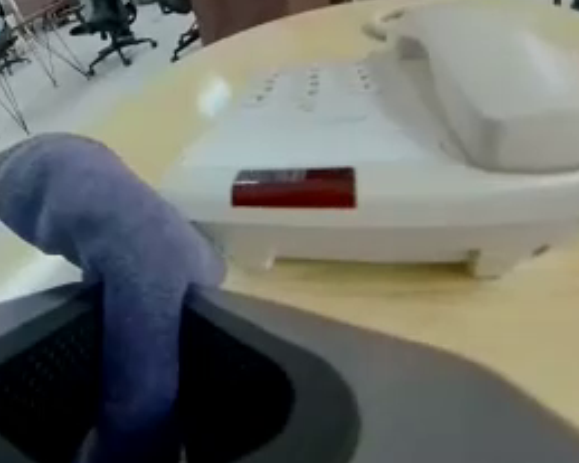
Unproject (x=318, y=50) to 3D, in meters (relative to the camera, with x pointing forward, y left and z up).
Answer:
(0.325, -0.040, 0.179)

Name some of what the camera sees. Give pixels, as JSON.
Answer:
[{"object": "blue-grey cloth", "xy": [97, 251]}, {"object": "phone", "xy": [412, 150]}]

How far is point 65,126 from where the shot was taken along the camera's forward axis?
1.820 metres

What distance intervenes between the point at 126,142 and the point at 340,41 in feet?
0.806

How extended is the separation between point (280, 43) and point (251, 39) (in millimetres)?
49

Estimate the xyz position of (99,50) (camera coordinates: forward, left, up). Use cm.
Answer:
(255.9, 177.2, 172.7)

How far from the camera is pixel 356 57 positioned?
302mm

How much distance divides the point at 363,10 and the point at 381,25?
7.6 cm

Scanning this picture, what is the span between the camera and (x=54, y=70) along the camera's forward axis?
8.326 ft

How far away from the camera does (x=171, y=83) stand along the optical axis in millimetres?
336

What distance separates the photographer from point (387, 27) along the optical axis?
0.316 metres

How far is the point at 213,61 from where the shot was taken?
0.352 metres

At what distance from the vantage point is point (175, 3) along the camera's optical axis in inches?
69.67

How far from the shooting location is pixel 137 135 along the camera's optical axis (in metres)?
0.282

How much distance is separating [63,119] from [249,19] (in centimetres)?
181.6
